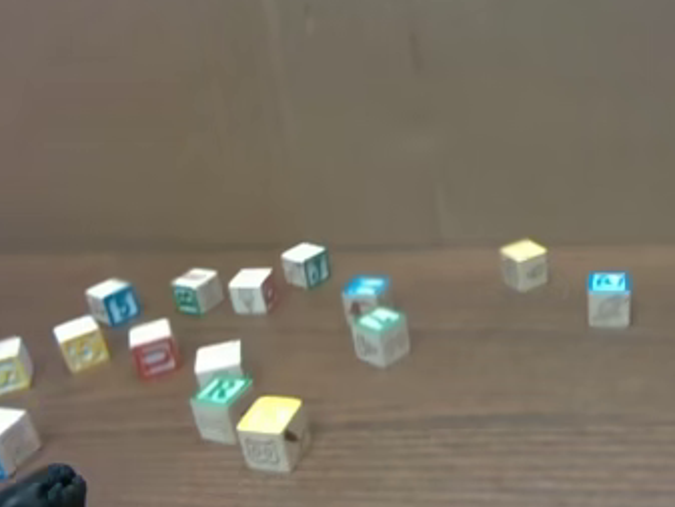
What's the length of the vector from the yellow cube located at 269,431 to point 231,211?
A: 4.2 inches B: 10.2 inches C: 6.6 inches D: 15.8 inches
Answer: D
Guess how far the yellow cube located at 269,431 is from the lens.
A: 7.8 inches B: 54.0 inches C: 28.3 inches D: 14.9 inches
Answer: D
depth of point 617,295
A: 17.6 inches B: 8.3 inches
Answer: A
